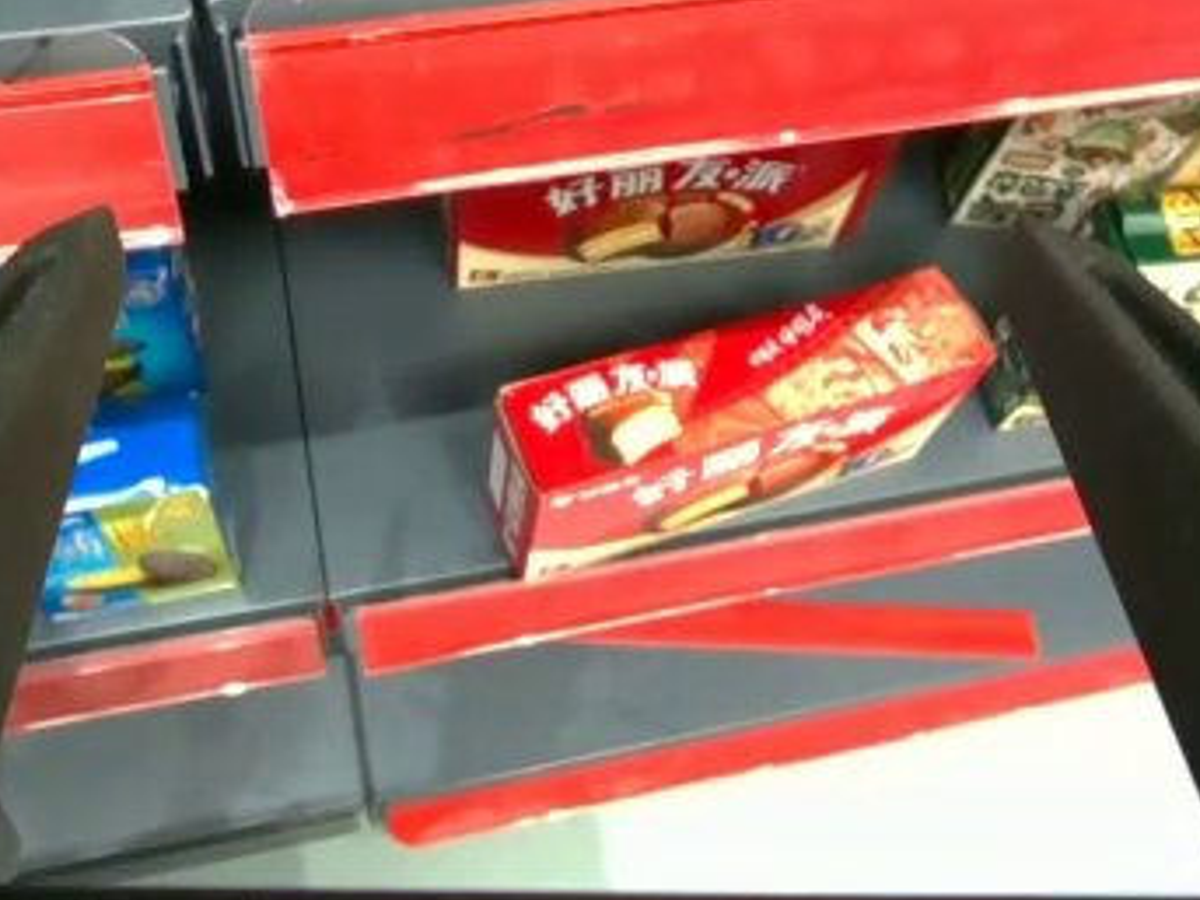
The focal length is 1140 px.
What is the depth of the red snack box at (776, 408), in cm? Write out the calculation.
Actual size ≈ 24.8 cm
Endpoints: (492, 490), (990, 348)
Size in the image = √((990 - 492)² + (490 - 348)²) = 518 px
Depth = focal length · actual size / size in the image = 1140 · 24.8 / 518 = 54.6 cm
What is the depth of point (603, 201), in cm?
61.4
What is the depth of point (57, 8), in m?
0.246
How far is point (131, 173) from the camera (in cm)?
24.3
